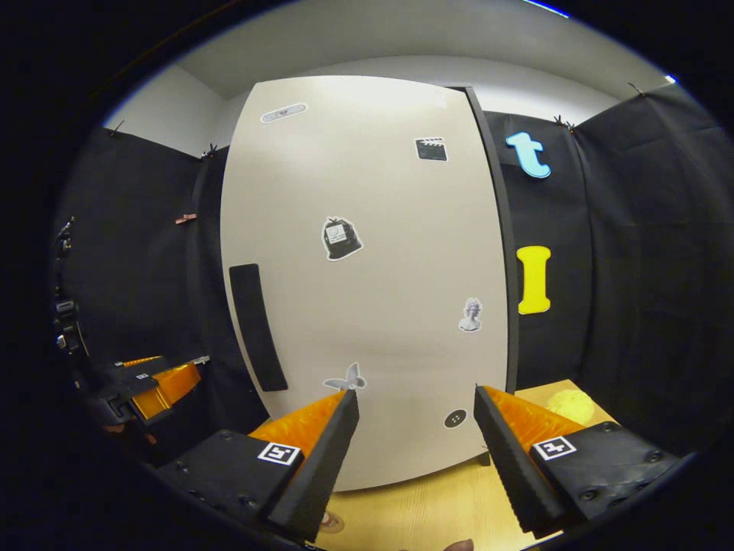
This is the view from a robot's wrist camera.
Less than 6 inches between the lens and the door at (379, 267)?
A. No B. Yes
A
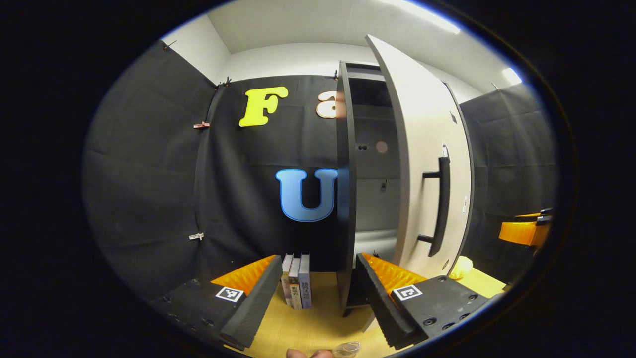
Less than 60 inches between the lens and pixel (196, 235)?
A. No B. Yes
B
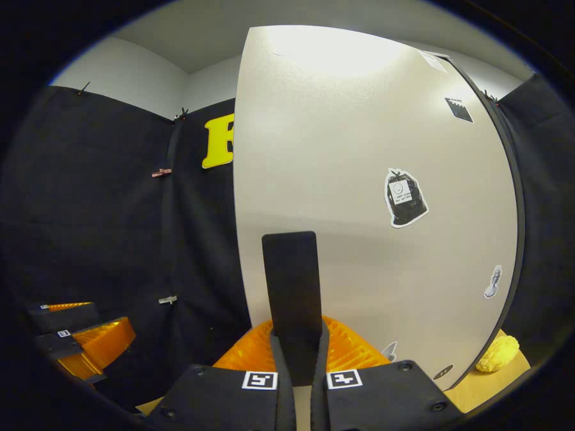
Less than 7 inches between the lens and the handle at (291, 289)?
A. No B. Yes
B
